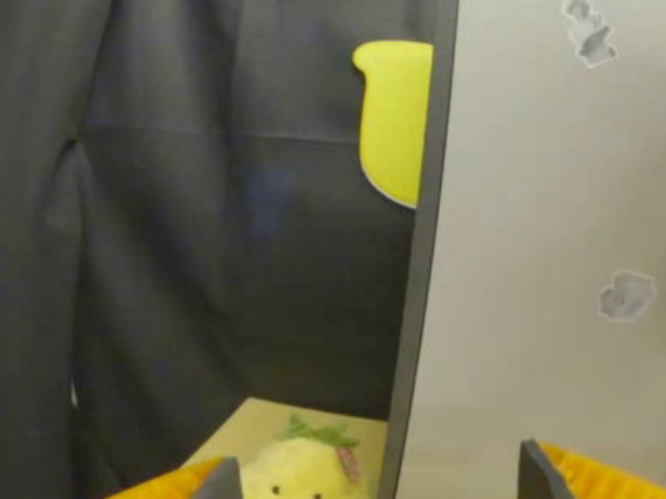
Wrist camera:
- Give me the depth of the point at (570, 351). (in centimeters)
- Approx. 41.4 cm.
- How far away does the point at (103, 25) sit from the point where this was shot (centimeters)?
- Approx. 101.6 cm.
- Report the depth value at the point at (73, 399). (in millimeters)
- Approx. 1127 mm.
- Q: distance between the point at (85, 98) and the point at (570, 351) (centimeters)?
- Approx. 108.1 cm.
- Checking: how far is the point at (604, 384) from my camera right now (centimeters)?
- Approx. 41.3 cm.
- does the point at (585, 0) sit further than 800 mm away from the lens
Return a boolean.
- False
